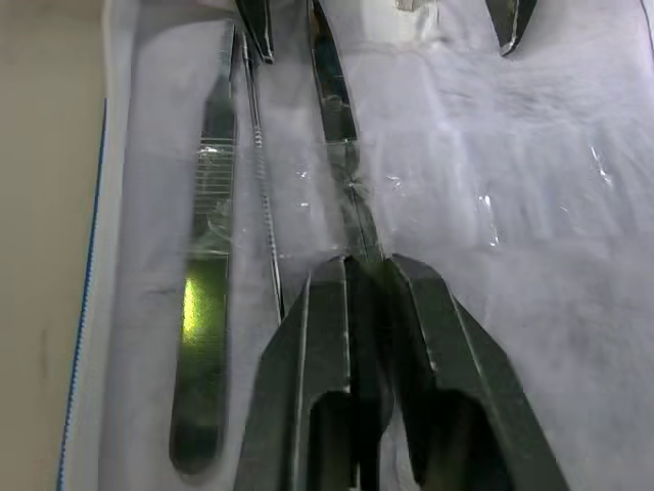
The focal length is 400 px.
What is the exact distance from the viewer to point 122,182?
4.05 inches

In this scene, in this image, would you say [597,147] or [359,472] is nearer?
[359,472]

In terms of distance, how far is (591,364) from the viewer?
0.314 ft

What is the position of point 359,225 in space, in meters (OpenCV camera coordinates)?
(0.008, -0.004, 0.102)

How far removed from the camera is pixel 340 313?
0.228 ft

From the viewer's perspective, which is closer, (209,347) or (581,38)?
(209,347)

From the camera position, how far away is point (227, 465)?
84 mm

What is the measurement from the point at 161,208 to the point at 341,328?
6.1 cm

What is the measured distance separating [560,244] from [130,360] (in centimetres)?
11.0

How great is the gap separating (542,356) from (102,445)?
0.101 meters

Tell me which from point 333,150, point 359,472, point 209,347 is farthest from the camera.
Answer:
point 333,150

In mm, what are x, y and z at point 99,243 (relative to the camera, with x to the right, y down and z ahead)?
(-56, 1, 97)

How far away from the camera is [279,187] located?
0.107m

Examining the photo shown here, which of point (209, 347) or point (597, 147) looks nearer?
point (209, 347)

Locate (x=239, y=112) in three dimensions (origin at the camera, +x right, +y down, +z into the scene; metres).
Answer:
(-0.025, -0.036, 0.113)

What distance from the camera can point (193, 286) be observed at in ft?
0.311

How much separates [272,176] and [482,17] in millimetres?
88

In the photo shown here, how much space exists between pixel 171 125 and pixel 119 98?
16 millimetres

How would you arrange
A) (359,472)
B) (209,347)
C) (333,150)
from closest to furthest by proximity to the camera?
(359,472) < (209,347) < (333,150)

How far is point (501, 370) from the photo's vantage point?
0.201ft

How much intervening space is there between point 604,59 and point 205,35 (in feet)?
0.410

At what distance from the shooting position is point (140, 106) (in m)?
0.111

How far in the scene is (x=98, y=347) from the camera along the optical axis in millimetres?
90
